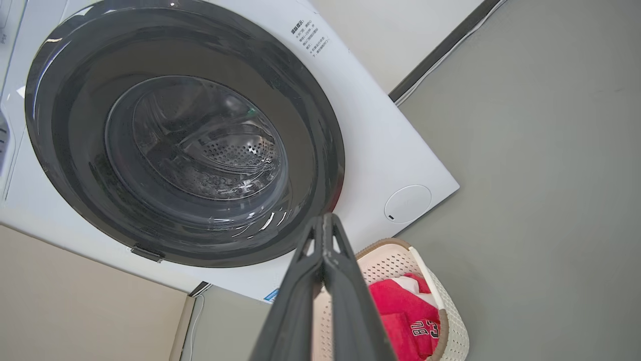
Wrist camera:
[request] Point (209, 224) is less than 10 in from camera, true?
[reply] no
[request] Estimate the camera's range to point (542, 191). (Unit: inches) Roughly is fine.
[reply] 17 in
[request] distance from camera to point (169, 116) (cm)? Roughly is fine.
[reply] 43 cm
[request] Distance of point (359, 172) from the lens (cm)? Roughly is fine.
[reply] 53 cm
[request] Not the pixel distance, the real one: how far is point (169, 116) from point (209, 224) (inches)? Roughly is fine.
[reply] 9 in
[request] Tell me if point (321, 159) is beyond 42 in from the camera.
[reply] no
